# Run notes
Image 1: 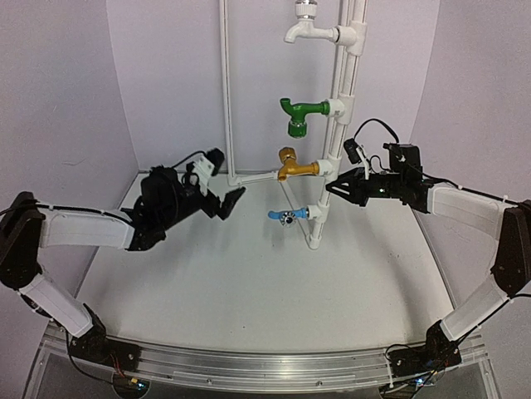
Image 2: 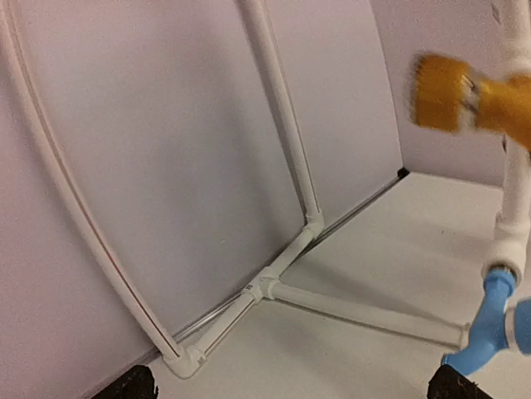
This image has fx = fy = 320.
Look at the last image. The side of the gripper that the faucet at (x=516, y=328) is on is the right.
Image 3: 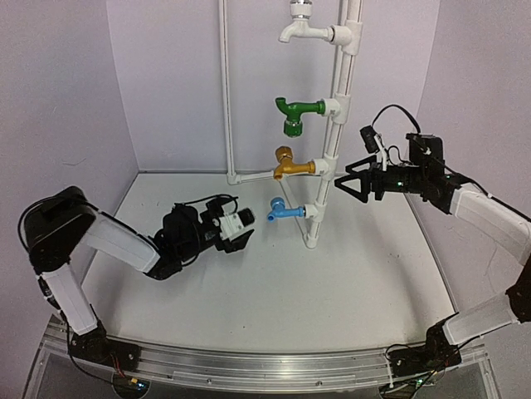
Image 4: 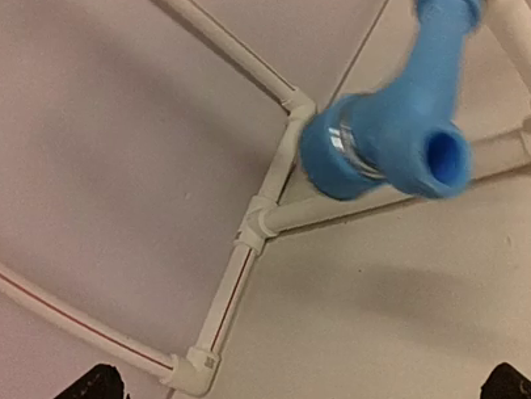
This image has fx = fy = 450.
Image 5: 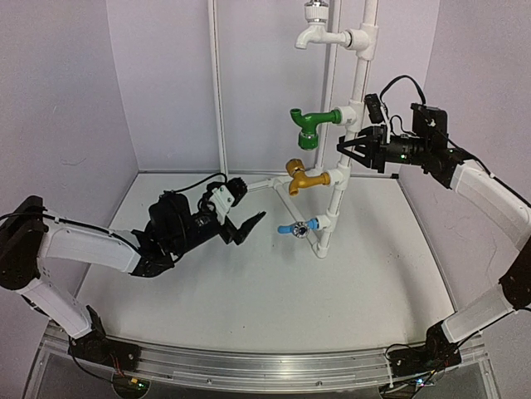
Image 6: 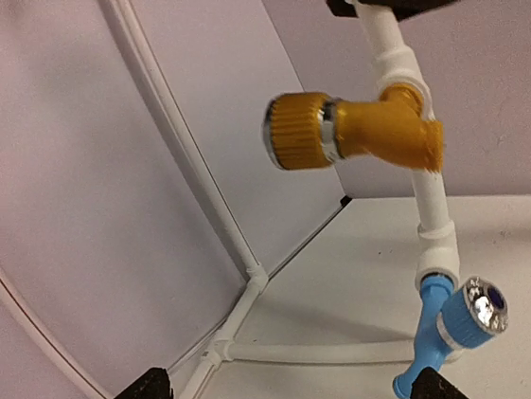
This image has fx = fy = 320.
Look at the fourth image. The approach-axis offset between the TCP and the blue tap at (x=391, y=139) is 5.4 centimeters.
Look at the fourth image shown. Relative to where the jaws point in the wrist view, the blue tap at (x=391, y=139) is 3.9 centimeters up.
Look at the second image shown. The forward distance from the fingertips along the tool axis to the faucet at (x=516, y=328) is 5.3 centimeters.
